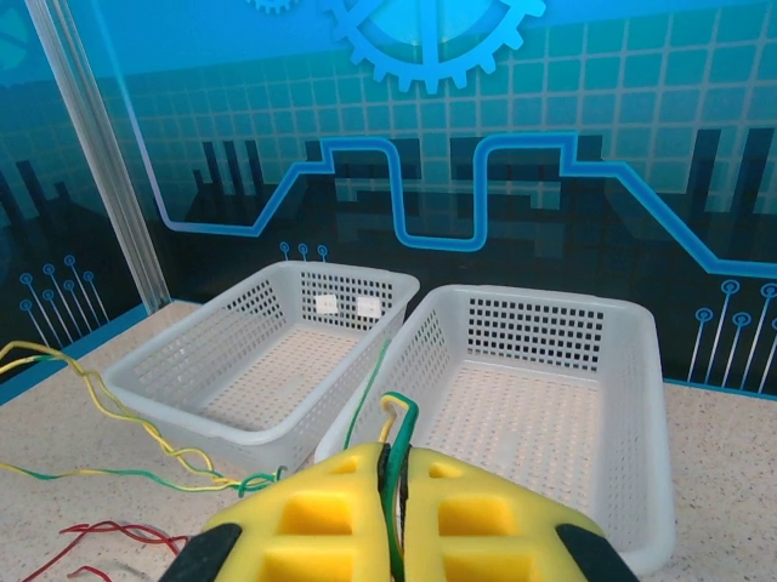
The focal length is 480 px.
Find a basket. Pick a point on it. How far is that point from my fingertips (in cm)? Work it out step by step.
Where the fingertips would meet: pixel (397, 472), depth ≈ 9.3 cm
Basket: pixel (536, 387), depth ≈ 58.5 cm
Ahead = object depth − fingertip depth = 58.5 − 9.3 = 49.2 cm
Right of the fingertips ≈ 17.8 cm
Down from the fingertips ≈ 7.8 cm
Straight-line distance = √(ahead² + right² + down²) = √(49.2² + 17.8² + 7.8²) = 52.9 cm
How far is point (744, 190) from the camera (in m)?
0.479
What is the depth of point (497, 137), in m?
0.560
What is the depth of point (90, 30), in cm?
74.3
